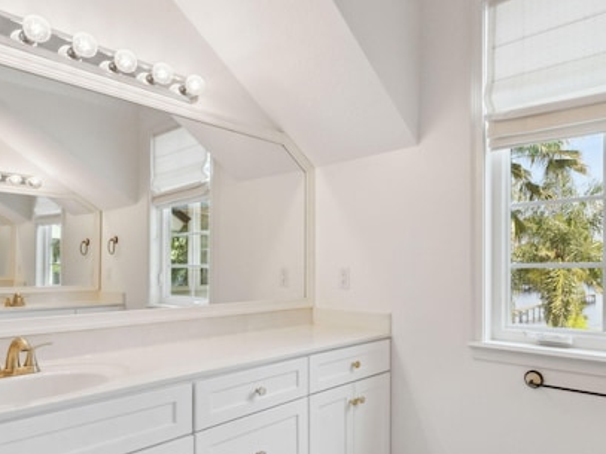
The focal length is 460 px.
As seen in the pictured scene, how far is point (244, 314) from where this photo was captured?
2181 mm

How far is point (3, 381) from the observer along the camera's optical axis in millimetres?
1308

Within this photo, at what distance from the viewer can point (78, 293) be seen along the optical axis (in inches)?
67.2

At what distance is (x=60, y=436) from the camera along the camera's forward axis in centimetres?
108

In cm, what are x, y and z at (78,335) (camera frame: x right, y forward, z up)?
(-79, 162, -38)

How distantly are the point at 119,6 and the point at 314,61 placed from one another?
2.50ft

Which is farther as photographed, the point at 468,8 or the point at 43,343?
the point at 468,8

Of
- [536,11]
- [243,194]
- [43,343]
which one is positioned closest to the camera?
[43,343]

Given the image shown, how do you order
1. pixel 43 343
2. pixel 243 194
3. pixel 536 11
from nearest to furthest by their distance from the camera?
pixel 43 343, pixel 536 11, pixel 243 194

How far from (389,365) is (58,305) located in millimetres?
1400

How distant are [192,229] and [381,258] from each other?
0.88 meters

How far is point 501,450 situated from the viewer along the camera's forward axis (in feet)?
5.77

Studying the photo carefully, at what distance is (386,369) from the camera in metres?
2.09

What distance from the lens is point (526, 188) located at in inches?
73.7

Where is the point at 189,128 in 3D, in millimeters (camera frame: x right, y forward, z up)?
(-487, 2051, 420)

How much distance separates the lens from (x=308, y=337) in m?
1.96

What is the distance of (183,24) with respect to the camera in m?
2.01

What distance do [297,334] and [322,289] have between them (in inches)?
15.4

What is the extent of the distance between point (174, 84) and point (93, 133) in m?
0.38

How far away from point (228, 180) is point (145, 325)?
2.52 ft

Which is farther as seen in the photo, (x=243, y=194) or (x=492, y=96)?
(x=243, y=194)

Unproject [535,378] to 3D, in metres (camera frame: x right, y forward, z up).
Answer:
(0.88, 1.68, -0.58)

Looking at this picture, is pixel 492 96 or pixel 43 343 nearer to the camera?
pixel 43 343
